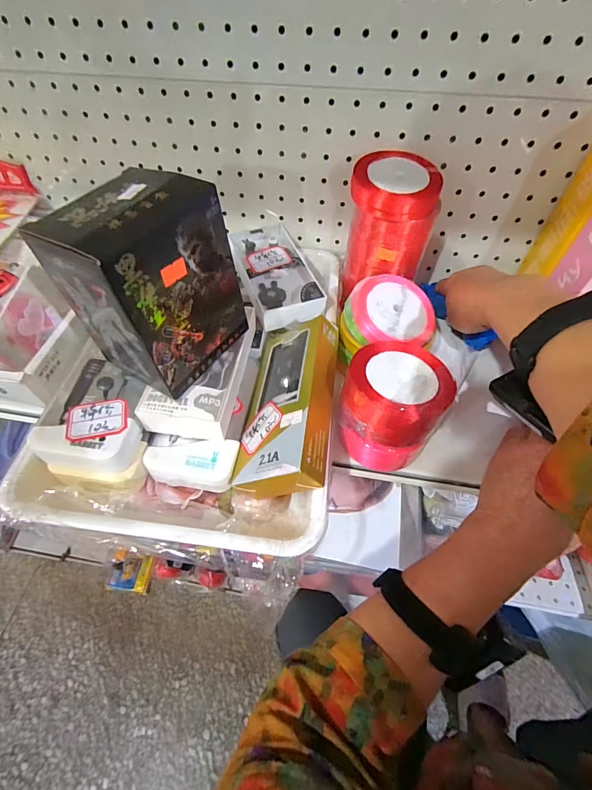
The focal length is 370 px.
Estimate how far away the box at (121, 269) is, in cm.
29.3
